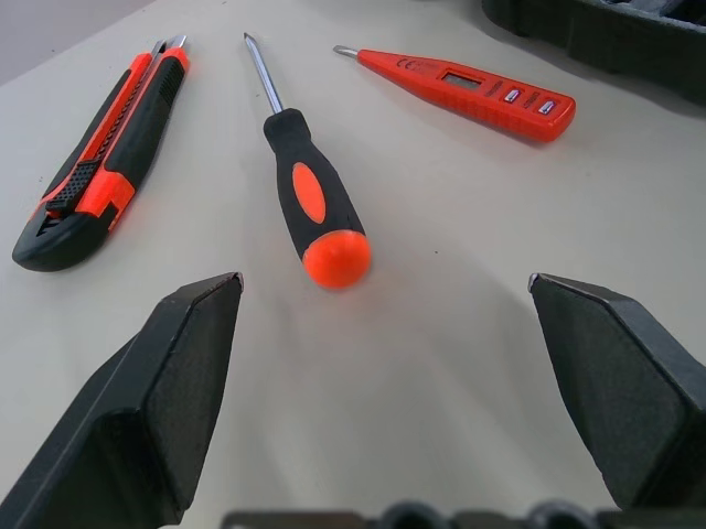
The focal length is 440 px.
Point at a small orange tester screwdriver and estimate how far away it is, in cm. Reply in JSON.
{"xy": [523, 109], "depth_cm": 14.8}
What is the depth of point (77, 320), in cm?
16.2
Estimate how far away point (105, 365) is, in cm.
6.5
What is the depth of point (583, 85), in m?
0.166
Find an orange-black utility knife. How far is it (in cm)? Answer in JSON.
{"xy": [94, 186], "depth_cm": 17.8}
